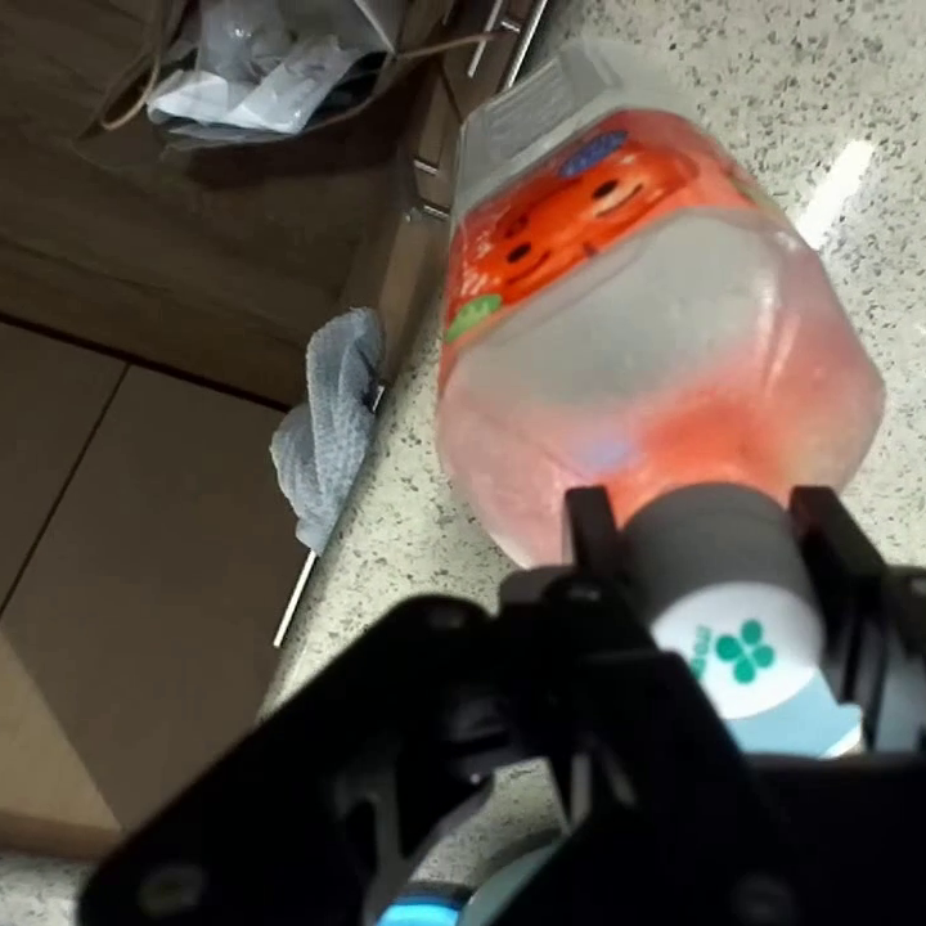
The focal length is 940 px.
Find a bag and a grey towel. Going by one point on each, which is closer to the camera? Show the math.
Bag: pixel (261, 64), depth: about 73.0 cm
Grey towel: pixel (332, 425), depth: about 55.2 cm
Compare the depths: 55.2 < 73.0
Closer: grey towel
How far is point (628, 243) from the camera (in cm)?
18.1
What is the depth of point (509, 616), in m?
0.13
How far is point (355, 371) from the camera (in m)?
0.56
